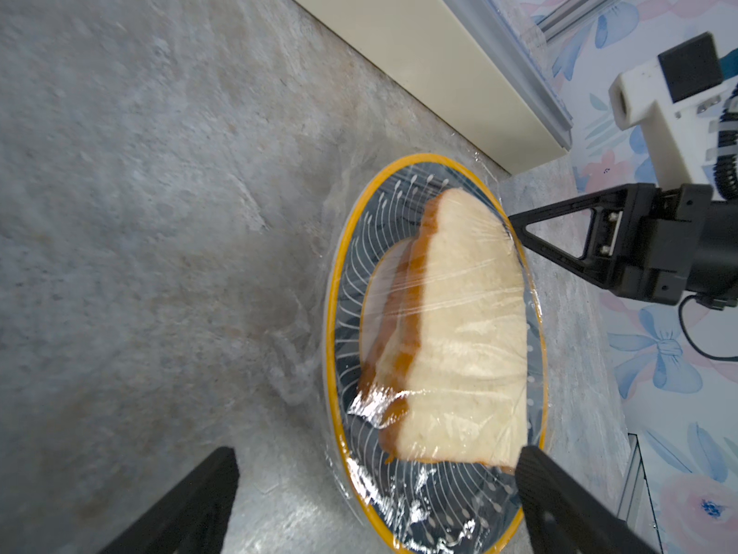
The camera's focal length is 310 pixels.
Query: Distance of the spot at pixel <443, 413> from the lens?
A. 0.065 m B. 0.135 m C. 0.280 m
Result: B.
Query: How far does the plastic wrap located at <466, 335> lie from the point of view of this shot?
A. 0.077 m B. 0.217 m C. 0.108 m D. 0.153 m
Result: D.
Query: How far off is the spot at pixel <453, 413> from the plastic wrap located at <466, 335>?
A. 0.036 m B. 0.025 m C. 0.072 m D. 0.051 m
Result: A.
Query: Estimate the camera's range to the spot at pixel <258, 458>.
A. 0.123 m B. 0.062 m C. 0.246 m D. 0.031 m
Result: A.
Query: the depth at the spot at pixel <592, 454>?
A. 1.049 m B. 0.638 m C. 0.388 m D. 0.236 m
Result: C.
